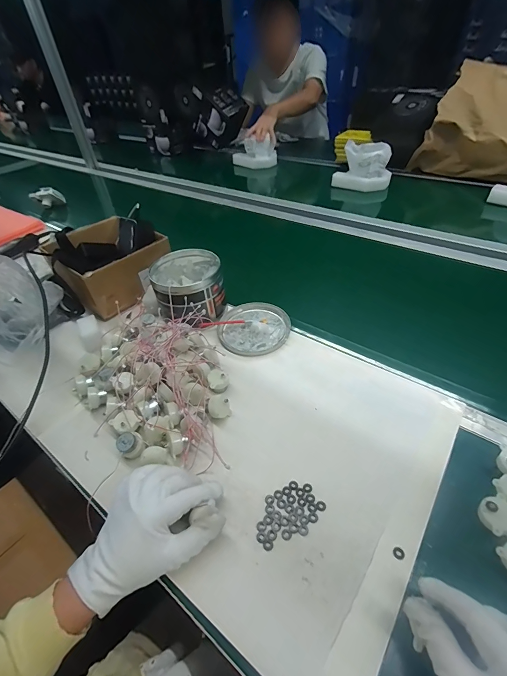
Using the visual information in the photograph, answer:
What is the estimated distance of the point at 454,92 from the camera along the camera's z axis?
3.164 ft

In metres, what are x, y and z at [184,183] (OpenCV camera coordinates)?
(-0.260, -0.584, 1.227)

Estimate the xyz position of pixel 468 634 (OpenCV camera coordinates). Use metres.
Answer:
(0.157, 0.216, 0.236)

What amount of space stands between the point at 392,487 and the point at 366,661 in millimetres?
156

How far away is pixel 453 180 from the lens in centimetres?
106.3

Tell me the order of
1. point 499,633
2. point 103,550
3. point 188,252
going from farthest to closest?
point 188,252 → point 103,550 → point 499,633

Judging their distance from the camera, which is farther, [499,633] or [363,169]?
[363,169]

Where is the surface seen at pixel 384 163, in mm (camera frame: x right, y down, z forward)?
(417, -557, 1032)

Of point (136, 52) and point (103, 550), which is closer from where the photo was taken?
point (103, 550)

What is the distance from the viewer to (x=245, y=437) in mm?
436

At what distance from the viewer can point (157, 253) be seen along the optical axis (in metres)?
0.650

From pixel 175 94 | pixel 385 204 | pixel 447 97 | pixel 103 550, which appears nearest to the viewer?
pixel 103 550

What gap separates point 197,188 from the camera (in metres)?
1.188

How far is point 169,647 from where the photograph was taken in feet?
1.291

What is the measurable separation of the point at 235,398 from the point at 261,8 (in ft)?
6.185

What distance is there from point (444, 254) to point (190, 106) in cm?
120.8

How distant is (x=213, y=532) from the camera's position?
330 mm

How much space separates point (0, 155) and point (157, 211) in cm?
111.2

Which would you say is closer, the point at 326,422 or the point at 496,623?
the point at 496,623

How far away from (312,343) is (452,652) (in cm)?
39.0

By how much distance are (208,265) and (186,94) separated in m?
1.105

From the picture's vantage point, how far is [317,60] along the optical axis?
1389 millimetres

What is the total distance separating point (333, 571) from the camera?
1.050 feet
